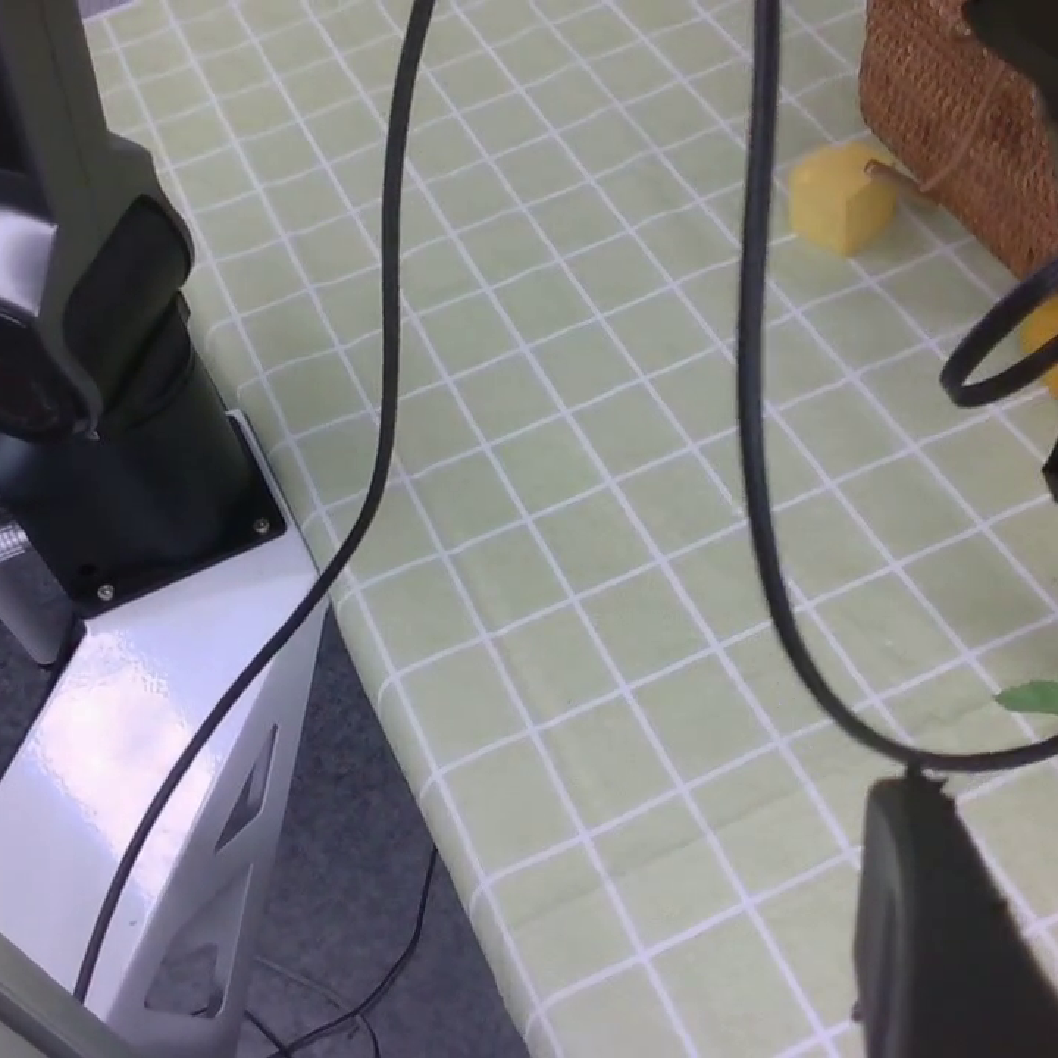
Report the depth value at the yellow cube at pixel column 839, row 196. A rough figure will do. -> Approximately 618 mm.
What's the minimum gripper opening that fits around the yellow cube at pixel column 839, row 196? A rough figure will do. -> 49 mm
